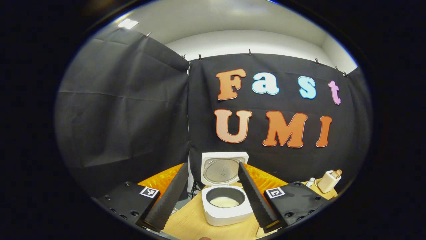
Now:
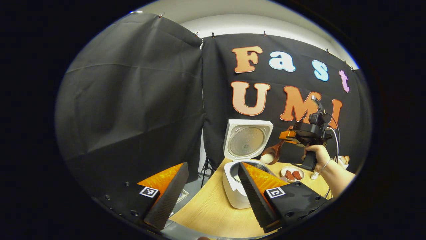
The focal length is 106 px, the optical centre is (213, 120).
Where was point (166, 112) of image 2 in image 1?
[150, 140]
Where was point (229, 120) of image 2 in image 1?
[203, 154]
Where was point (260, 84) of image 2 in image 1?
[242, 111]
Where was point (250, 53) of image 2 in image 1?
[233, 77]
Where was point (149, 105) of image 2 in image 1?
[134, 134]
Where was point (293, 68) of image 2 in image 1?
[276, 90]
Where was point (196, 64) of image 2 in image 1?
[182, 91]
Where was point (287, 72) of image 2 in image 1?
[270, 95]
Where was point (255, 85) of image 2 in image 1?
[237, 113]
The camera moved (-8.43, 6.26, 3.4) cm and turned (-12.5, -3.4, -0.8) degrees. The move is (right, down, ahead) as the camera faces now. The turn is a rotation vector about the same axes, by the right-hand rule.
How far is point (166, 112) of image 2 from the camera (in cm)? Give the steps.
Same point in image 1: (150, 140)
Lens distortion: too large to triangulate
Depth ≈ 58.4 cm
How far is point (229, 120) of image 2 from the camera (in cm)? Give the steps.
Same point in image 1: (203, 154)
Lens distortion: too large to triangulate
Depth ≈ 40.1 cm
